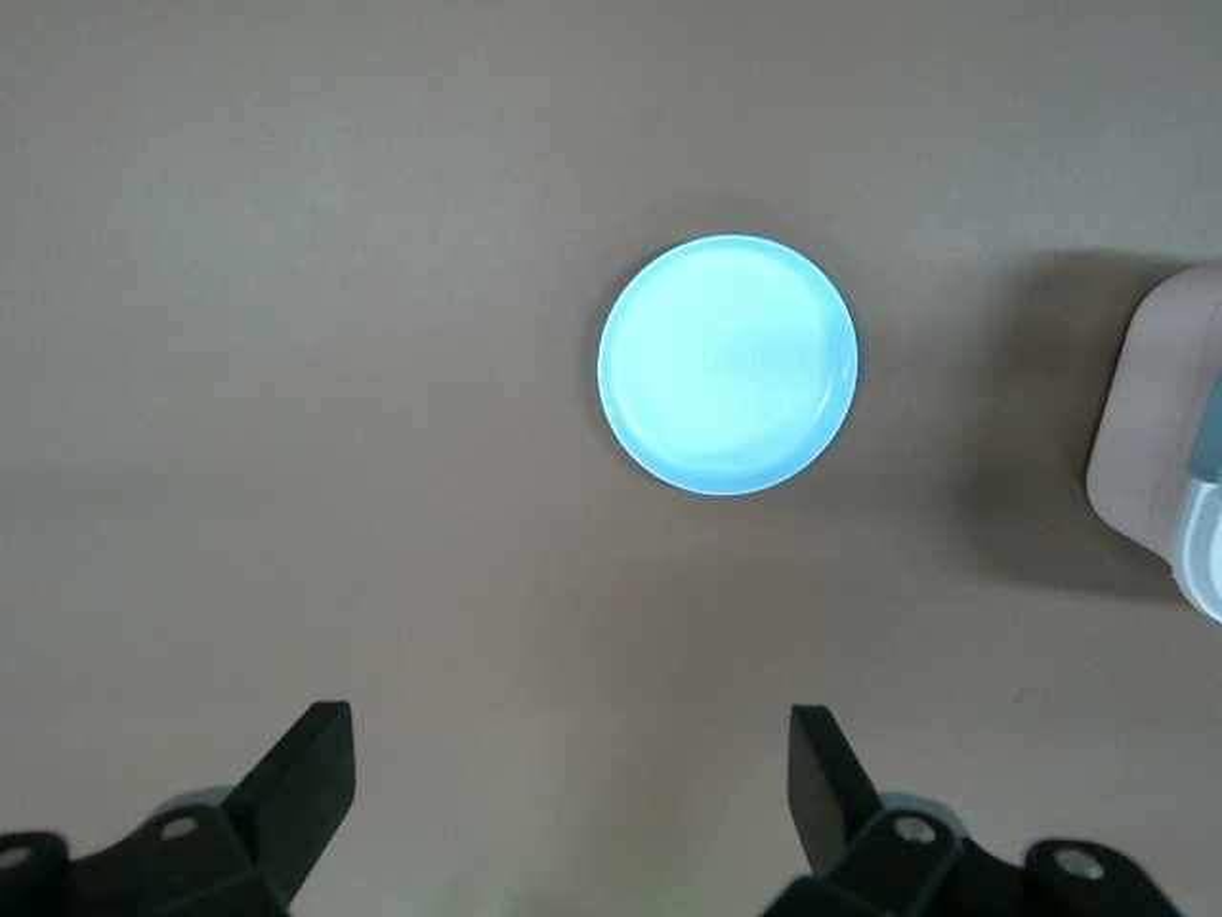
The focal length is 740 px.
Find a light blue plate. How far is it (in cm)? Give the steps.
Pixel: (728, 352)
Edges: (598, 364), (856, 364)
Apparent size = 856 − 598 = 258 px
Real size ≈ 18.5 cm
Distance = focal length × real size / apparent size = 740 × 18.5 / 258 = 53.1 cm
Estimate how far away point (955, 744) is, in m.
0.623
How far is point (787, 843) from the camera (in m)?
0.648
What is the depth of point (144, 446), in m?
0.564
